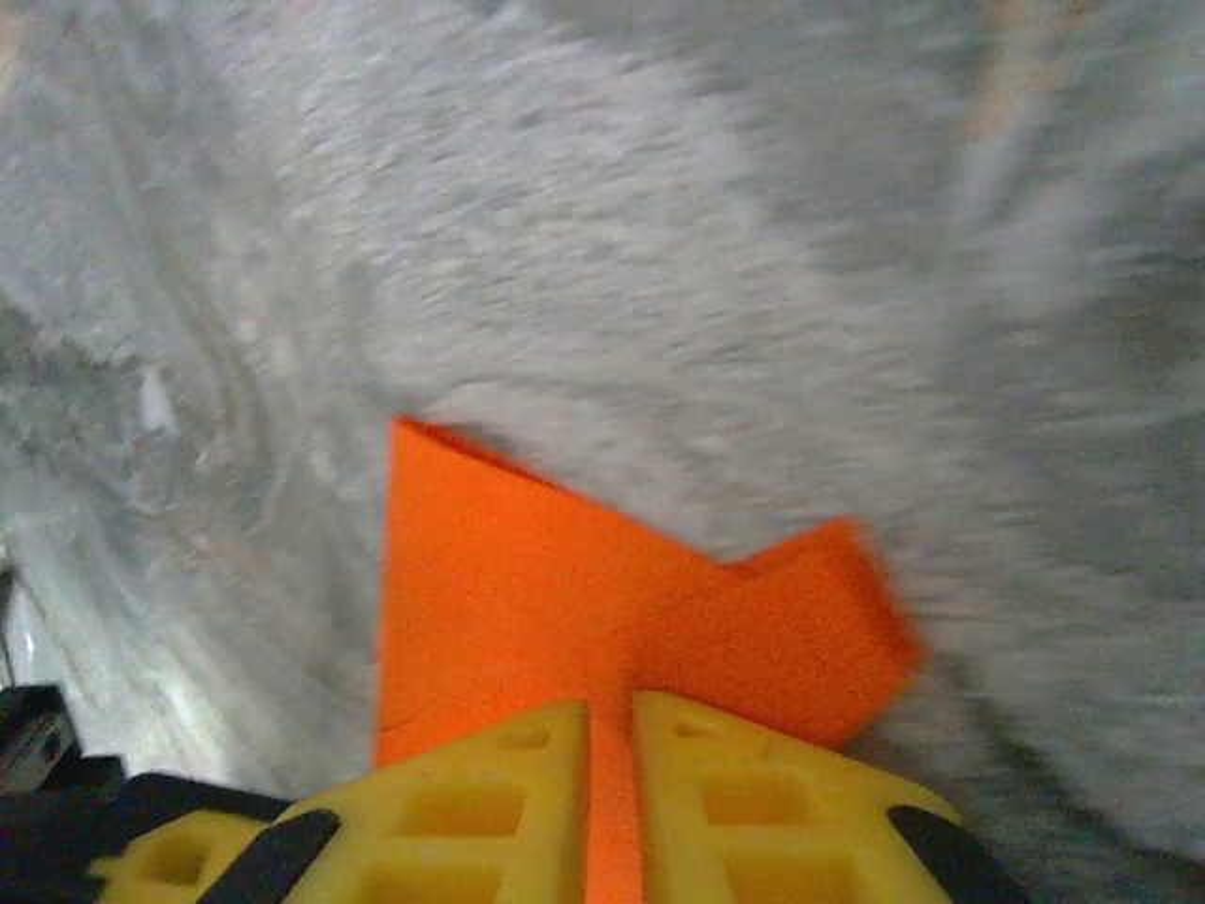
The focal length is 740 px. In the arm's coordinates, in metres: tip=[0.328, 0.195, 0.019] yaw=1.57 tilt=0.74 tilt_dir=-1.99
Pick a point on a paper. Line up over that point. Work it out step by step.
Paper: at (528, 605)
Going straight down, the gripper lands at: (626, 722)
Offset right in the image: about -0.018 m
Offset up in the image: about 0.012 m
Image right, in the arm's axes = (cos(yaw), sin(yaw)) = (cos(1.57), sin(1.57)) = (0.001, 1.000)
Image up, in the arm's axes = (-sin(yaw), cos(yaw)) = (-1.000, 0.001)
Move = offset right * image right + offset up * image up = -0.018 * (0.001, 1.000) + 0.012 * (-1.000, 0.001) = (-0.012, -0.018) m
New position = tip + move = (0.328, 0.195) + (-0.012, -0.018) = (0.316, 0.177) m
Distance to move = sqrt((-0.012)^2 + (-0.018)^2) = 0.022 m
Already lined up (within 0.02 m)? 0.022 >= 0.02, so no
